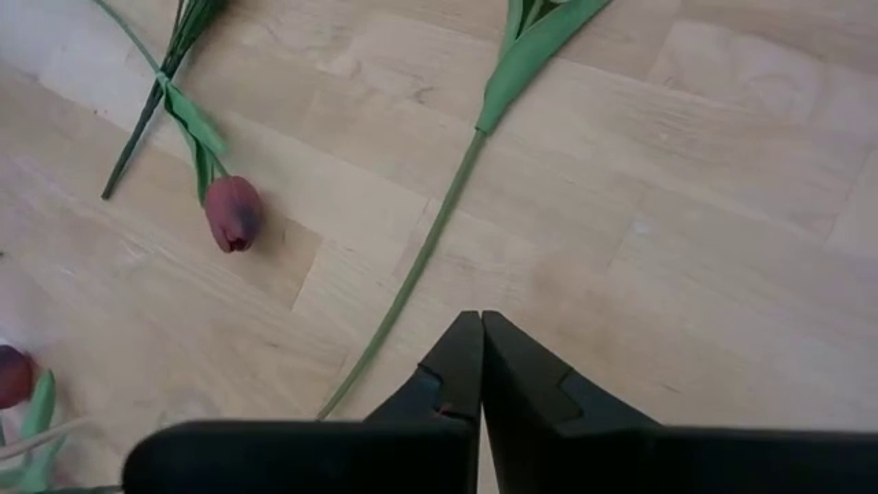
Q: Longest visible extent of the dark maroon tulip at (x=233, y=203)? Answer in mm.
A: Measured end to end, the dark maroon tulip at (x=233, y=203) is approximately 44 mm.
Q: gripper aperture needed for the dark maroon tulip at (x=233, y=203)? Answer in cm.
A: To grasp the dark maroon tulip at (x=233, y=203), the gripper must open about 3.0 cm.
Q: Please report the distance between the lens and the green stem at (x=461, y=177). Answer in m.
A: The range from the camera to the green stem at (x=461, y=177) is 0.237 m.
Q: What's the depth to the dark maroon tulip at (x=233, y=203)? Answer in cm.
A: Along the camera's viewing axis, the dark maroon tulip at (x=233, y=203) is 25.5 cm out.
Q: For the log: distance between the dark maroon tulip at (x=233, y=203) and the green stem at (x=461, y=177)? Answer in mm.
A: The vector from the dark maroon tulip at (x=233, y=203) to the green stem at (x=461, y=177) has a length of 133 mm.
